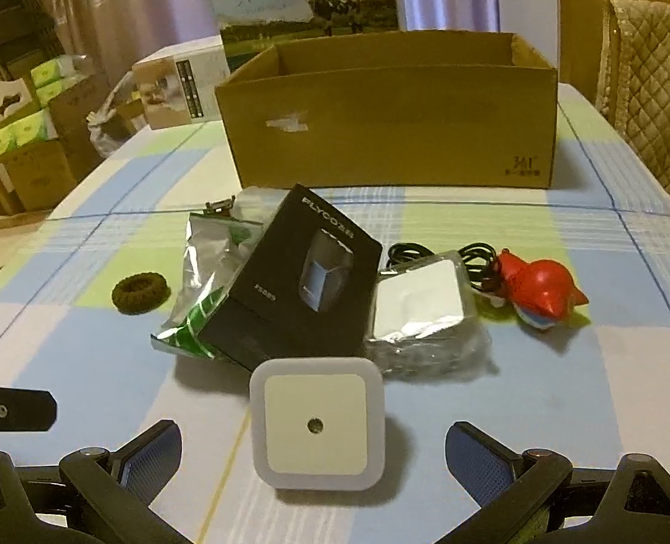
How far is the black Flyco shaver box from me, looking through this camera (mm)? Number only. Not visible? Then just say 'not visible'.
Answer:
258
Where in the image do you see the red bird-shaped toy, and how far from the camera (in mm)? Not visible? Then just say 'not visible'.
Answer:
[543, 286], 268 mm
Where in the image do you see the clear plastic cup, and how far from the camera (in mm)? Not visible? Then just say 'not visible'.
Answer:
not visible
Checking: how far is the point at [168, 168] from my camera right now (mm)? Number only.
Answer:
606
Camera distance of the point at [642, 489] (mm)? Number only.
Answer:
67
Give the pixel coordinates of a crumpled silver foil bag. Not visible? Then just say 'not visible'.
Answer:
[207, 276]
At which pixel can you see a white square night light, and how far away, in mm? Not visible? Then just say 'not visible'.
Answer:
[315, 425], 209 mm
